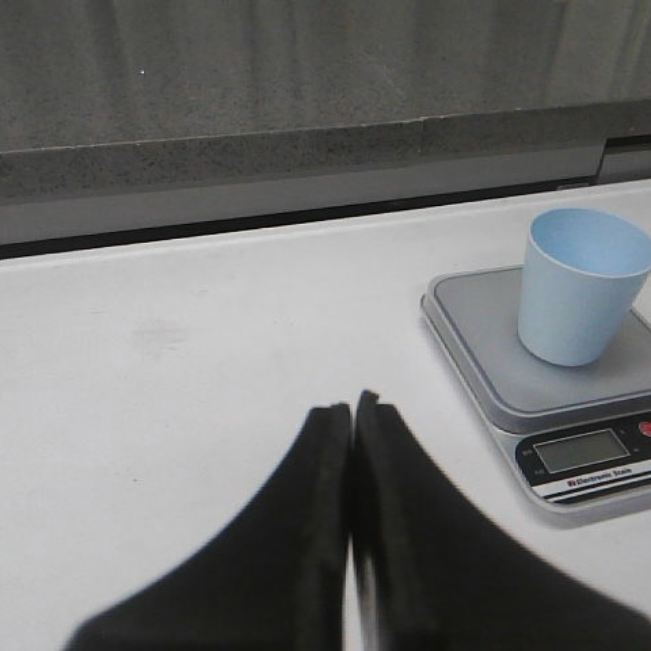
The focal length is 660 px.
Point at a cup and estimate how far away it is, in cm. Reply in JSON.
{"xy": [589, 261], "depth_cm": 44.2}
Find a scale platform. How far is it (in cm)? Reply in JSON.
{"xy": [601, 434], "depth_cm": 41.2}
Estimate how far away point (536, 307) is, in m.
0.416
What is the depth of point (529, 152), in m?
0.667
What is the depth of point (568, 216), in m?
0.433
